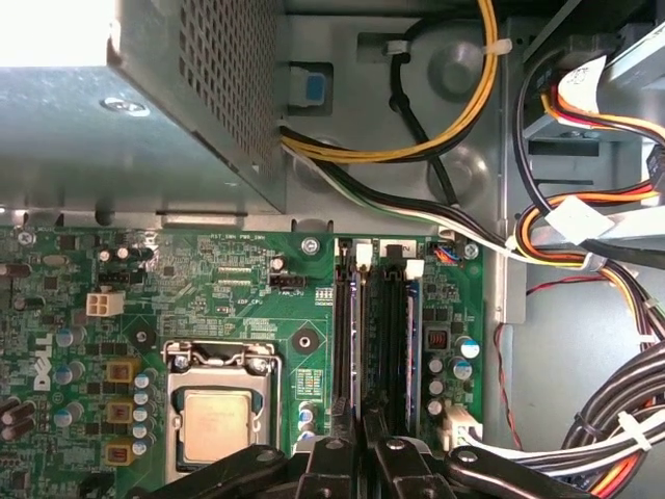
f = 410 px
**What depth does the camera see the motherboard seen at x=240, y=281 at? Use millimeters.**
188 millimeters

**Which sits in front relative to the camera, pixel x=554, y=306 or the ram seen at x=355, y=333?**
the ram seen at x=355, y=333

**Depth reading at the CPU socket seen at x=216, y=416? Use millimeters.**
181 millimeters

